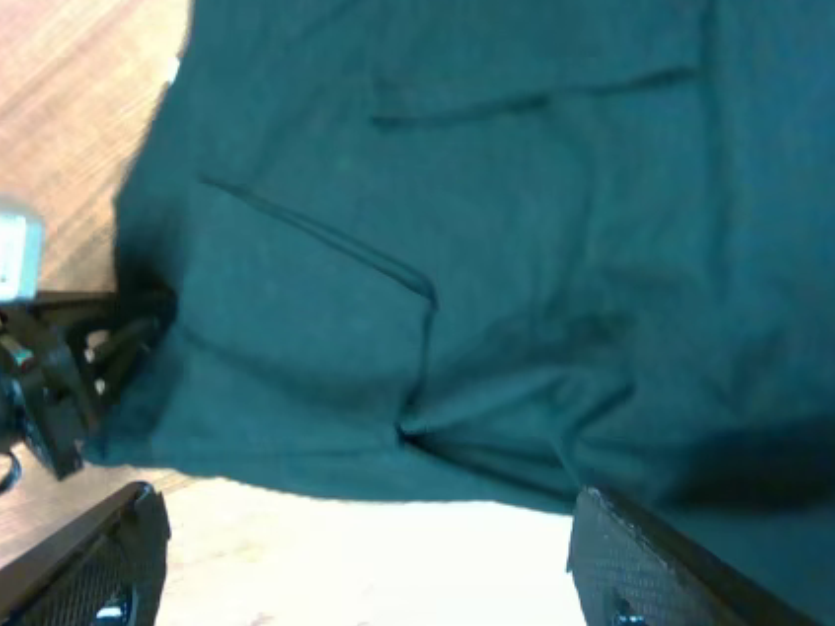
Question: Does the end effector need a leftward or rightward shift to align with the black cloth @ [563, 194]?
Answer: Right

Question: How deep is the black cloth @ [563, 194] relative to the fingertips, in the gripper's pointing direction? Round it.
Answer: 21 centimeters

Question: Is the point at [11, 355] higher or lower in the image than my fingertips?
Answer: Higher

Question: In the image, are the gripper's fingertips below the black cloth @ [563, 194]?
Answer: Yes

